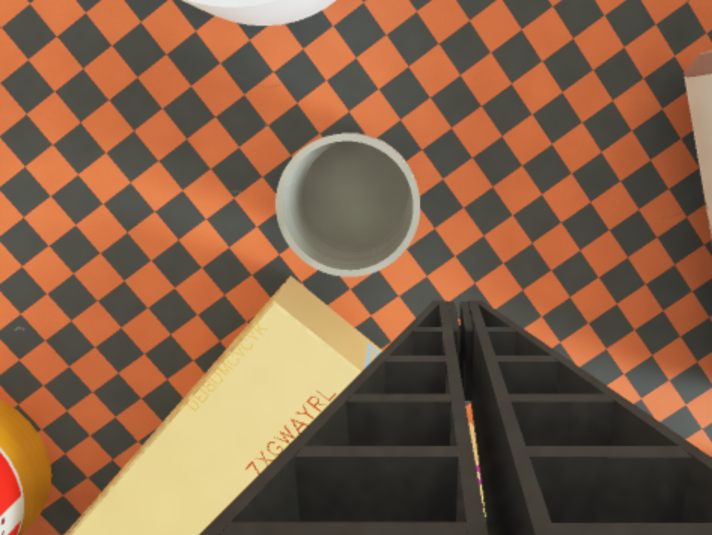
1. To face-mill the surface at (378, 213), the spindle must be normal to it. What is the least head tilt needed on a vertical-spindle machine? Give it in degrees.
0°
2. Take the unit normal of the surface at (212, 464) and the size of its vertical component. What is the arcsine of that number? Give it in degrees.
90°
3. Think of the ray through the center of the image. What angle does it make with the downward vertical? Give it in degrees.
15°
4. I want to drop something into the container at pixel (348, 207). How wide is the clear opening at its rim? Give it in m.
0.04 m
